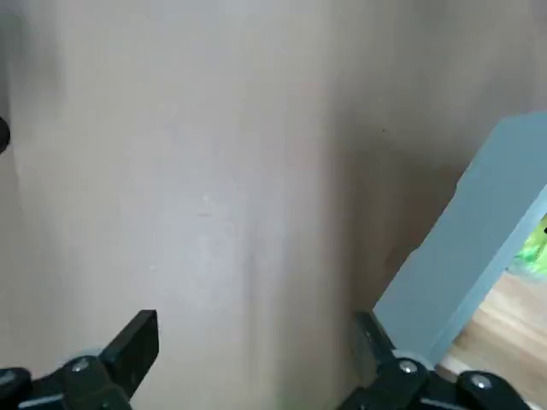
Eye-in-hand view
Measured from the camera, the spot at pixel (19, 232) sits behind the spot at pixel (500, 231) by 0.305 m.
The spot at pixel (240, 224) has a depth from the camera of 0.626 m.
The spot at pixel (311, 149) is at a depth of 0.604 m.
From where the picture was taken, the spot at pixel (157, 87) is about 0.591 m away.
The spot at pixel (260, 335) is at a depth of 0.659 m.
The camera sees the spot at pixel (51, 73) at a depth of 0.589 m.
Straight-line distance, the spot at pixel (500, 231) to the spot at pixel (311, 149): 0.344 m.
